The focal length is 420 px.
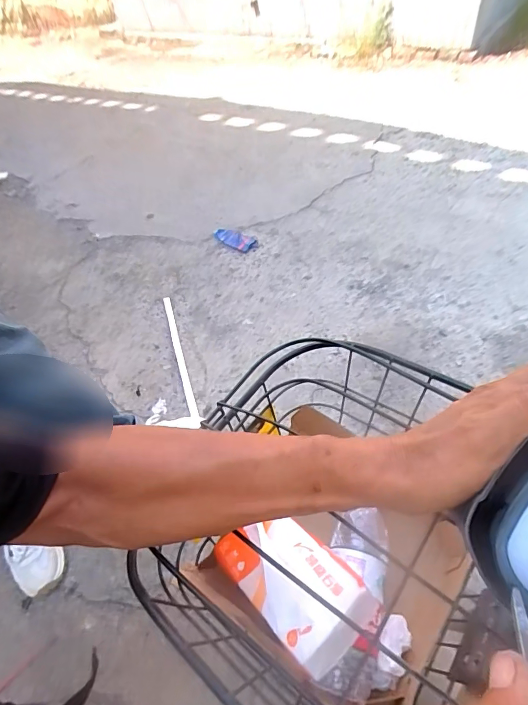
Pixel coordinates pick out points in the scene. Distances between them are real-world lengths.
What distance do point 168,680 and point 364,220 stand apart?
5.836 feet

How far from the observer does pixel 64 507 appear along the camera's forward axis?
0.31m

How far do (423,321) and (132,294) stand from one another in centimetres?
109.2

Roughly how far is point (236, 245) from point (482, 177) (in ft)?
4.16

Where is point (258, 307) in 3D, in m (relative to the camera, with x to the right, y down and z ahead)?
(-0.020, -0.165, 1.540)

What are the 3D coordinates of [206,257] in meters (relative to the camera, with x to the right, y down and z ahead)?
(-0.241, -0.394, 1.746)

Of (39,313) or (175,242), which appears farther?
(175,242)

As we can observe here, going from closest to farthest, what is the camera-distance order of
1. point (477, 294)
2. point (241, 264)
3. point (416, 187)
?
point (477, 294) → point (241, 264) → point (416, 187)

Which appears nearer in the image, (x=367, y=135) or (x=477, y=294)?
(x=477, y=294)

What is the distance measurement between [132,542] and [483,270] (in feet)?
5.50

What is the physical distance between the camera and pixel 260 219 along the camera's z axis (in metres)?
2.02

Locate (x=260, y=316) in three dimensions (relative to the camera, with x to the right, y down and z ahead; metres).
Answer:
(-0.012, -0.130, 1.518)

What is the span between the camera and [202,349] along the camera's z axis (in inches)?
55.58

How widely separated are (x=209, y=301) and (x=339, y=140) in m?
1.50

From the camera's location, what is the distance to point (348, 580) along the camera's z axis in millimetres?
396

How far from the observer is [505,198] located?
193.9cm

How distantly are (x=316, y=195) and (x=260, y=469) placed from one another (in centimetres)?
201.4

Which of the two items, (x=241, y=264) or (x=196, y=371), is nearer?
(x=196, y=371)

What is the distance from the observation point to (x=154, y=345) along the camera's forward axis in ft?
4.75

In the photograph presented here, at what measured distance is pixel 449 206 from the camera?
6.218ft

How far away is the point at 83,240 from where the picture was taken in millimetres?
1908

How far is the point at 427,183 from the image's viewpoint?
207.4cm

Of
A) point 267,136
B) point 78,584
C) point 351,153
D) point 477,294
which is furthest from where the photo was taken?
point 267,136
